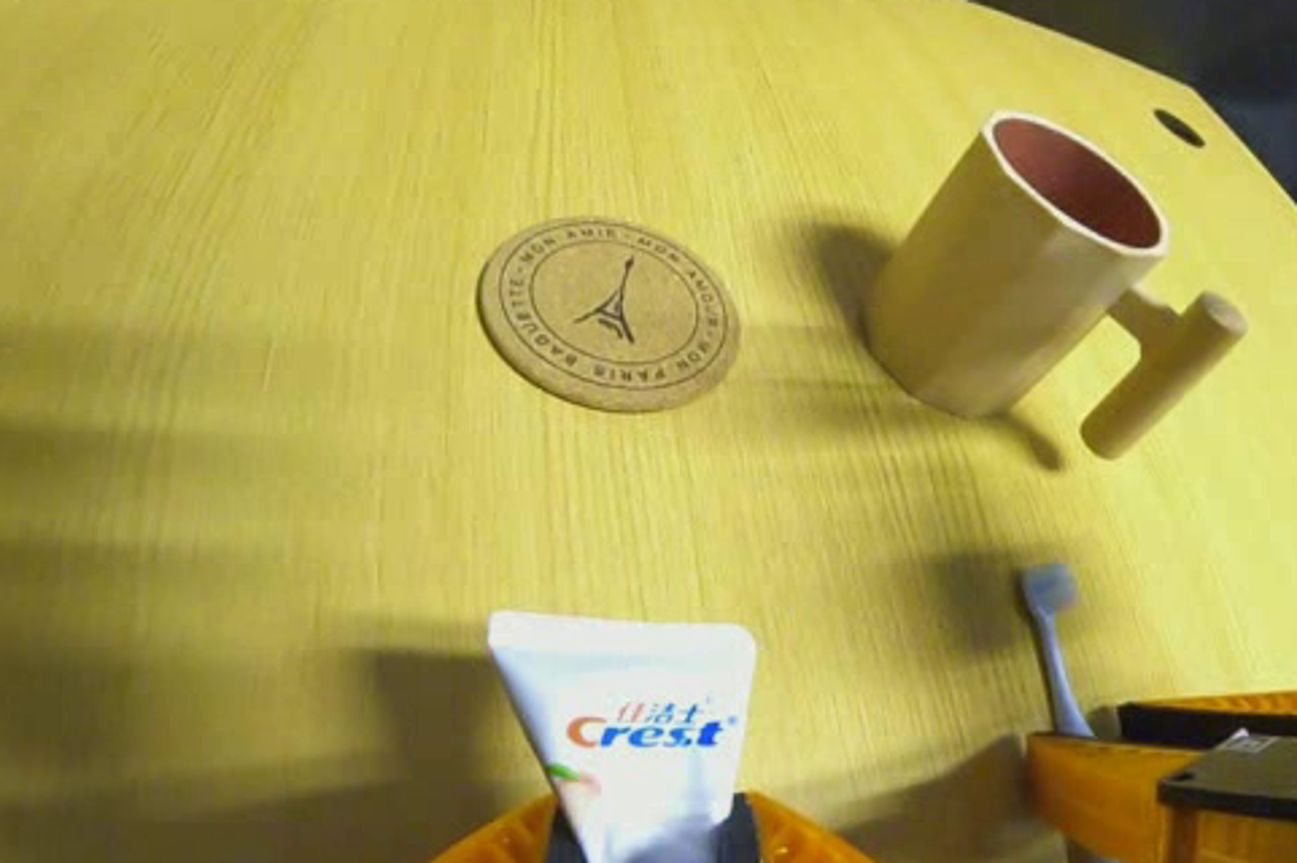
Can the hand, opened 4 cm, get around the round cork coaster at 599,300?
Nope.
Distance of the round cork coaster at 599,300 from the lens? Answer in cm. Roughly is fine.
29 cm.
